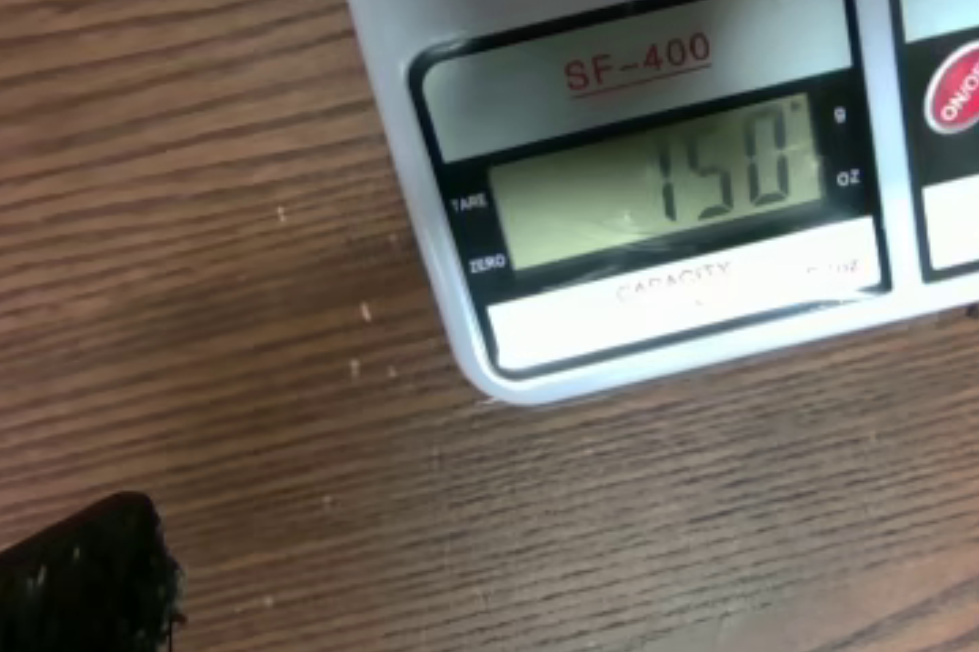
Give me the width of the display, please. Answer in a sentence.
To fit around the display, the fingers should spread 0.017 m.
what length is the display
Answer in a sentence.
In the real world, the longest dimension of the display is about 0.051 m.
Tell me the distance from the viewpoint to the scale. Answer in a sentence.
The camera sees the scale at a depth of 0.139 m.
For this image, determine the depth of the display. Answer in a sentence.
Along the camera's viewing axis, the display is 0.141 m out.
